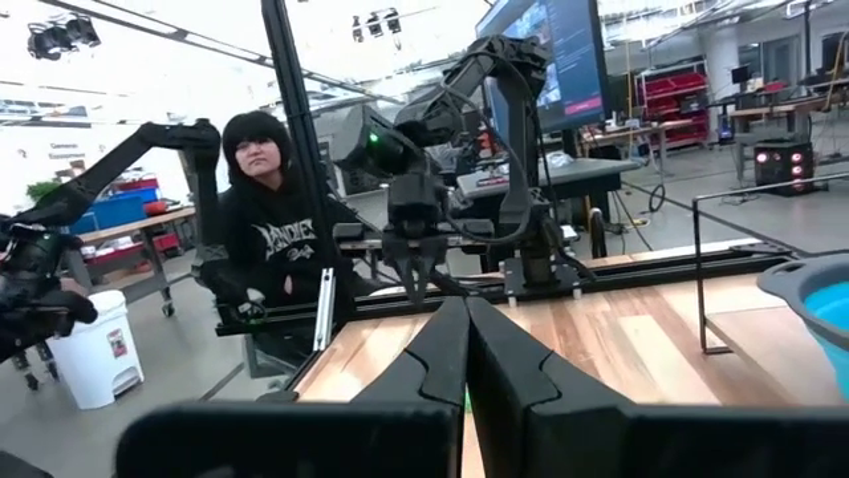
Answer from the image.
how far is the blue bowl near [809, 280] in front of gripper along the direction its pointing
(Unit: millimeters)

218 millimeters.

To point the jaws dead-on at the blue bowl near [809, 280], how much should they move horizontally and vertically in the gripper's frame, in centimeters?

Right: 29.7 centimeters, down: 9.5 centimeters.

